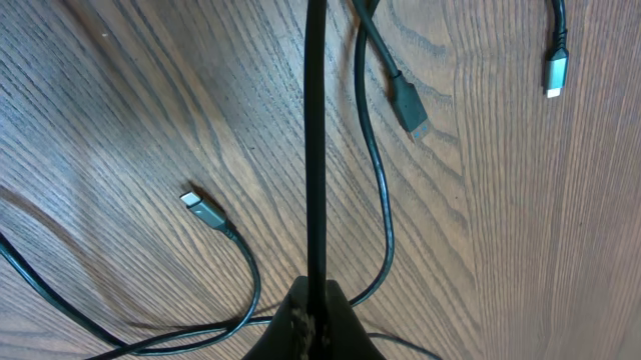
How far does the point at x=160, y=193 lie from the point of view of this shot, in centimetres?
17.3 cm
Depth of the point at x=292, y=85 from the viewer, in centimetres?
16.3 cm
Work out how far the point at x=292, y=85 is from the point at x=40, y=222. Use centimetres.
14.5 cm
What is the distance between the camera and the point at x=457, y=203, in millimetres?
244 mm
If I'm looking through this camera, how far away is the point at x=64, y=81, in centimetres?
13.5 cm
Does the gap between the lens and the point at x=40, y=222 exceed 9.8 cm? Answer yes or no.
yes
